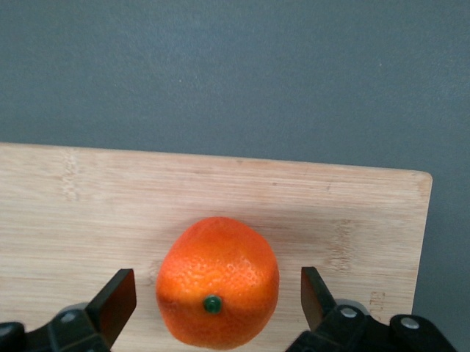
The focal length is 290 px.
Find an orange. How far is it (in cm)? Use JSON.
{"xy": [217, 285], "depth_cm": 13.4}
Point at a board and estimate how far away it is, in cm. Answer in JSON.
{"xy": [87, 213], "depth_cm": 19.0}
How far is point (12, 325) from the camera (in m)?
0.100
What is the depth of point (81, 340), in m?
0.086
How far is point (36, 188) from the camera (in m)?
0.188
